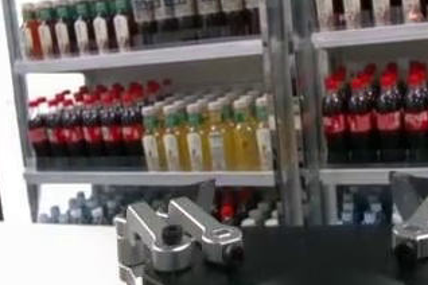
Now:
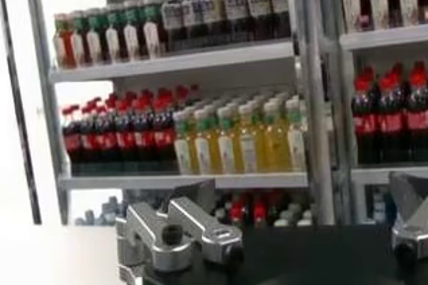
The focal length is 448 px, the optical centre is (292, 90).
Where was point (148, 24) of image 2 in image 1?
[118, 17]
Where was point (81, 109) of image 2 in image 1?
[48, 102]
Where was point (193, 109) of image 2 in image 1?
[162, 104]
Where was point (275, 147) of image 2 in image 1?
[244, 145]
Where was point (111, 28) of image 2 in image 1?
[80, 20]
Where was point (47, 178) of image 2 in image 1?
[14, 171]
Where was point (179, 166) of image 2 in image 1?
[147, 162]
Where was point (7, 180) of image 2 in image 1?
out of view
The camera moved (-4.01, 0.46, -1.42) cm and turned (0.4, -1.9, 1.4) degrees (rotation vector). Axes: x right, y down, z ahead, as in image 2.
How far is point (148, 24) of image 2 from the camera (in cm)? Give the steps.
In image 1: (118, 17)
Lens distortion: small
Without the rotation = (118, 17) rotated by (-0.4, 1.9, -1.4) degrees = (133, 25)
Parallax in x = 133 − 148 = -15 px
Pixels from centre = 133 − 292 = -159 px
Depth = (focal length × move right − pixels from centre × move ahead) / parallax = (448 × (-4.01) − (-159) × (-1.42)) / (-15) = (-1796.48 − 225.78) / (-15) = -2022.26 / (-15) = 134.8 cm
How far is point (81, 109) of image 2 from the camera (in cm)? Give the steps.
In image 1: (48, 102)
Lens distortion: small
Without the rotation = (48, 102) rotated by (-0.4, 1.9, -1.4) degrees = (67, 111)
Parallax in x = 67 − 81 = -14 px
Pixels from centre = 67 − 292 = -225 px
Depth = (focal length × move right − pixels from centre × move ahead) / parallax = (448 × (-4.01) − (-225) × (-1.42)) / (-14) = (-1796.48 − 319.5) / (-14) = -2115.98 / (-14) = 151.1 cm
